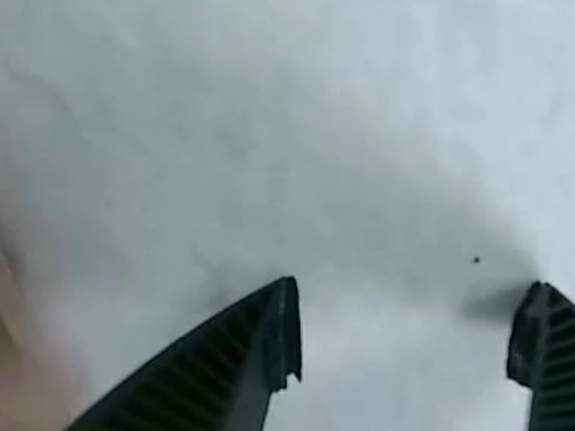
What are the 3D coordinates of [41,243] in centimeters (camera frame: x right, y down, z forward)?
(-4.6, 0.5, 13.4)

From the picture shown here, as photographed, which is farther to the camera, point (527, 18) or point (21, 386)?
point (21, 386)

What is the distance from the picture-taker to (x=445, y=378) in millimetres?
140

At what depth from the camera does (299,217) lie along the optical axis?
0.421 feet

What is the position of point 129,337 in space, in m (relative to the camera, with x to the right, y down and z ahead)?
(-0.032, 0.025, 0.141)

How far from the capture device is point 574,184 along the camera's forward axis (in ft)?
0.399

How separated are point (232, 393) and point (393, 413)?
58mm

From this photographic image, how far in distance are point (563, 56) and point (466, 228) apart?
0.035 m

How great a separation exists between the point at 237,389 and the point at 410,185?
50 millimetres

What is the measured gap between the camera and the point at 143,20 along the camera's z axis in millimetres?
116

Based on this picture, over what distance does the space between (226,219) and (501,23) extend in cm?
6.0

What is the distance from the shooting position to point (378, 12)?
0.372ft

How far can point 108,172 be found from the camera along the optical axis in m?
0.127

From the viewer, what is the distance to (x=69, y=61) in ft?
0.394

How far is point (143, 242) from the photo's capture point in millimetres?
132

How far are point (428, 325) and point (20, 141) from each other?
84 mm

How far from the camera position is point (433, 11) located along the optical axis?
0.112 metres

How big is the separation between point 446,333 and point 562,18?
0.063 metres

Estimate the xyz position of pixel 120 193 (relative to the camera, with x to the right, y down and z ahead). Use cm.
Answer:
(-3.1, -0.4, 12.9)

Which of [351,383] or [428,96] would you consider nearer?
[428,96]

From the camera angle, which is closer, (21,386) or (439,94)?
(439,94)
